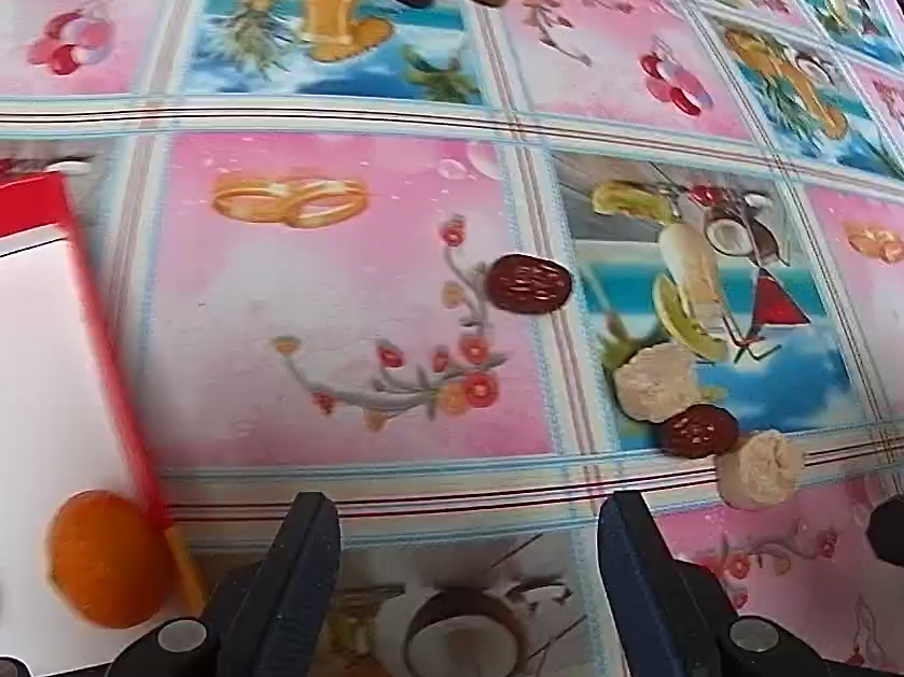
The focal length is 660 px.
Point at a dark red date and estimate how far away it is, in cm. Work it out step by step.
Location: (520, 283)
Opposite edges: (486, 284), (571, 284)
Apparent span = 571 - 486 = 85 px
Real span ≈ 2.8 cm
Depth = focal length * real span / apparent span = 660 * 2.8 / 85 = 21.7 cm
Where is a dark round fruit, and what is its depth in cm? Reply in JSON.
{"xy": [706, 428], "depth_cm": 20.0}
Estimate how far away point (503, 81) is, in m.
0.279
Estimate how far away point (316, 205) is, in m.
0.221
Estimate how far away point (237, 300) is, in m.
0.197
